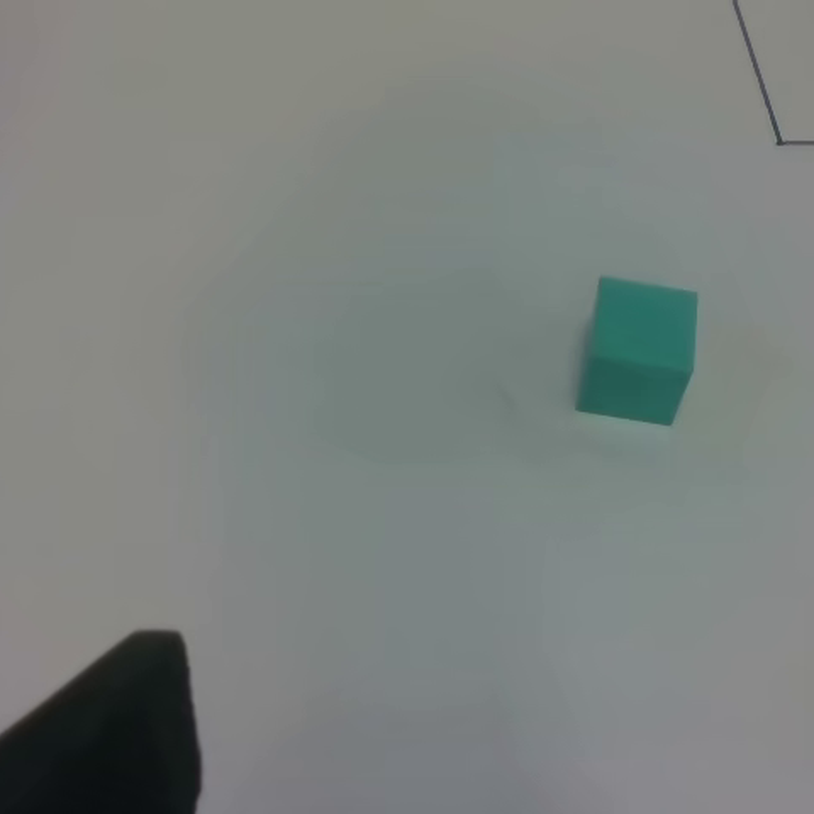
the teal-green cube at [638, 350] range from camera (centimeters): 38.6
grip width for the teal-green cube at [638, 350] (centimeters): 4.1
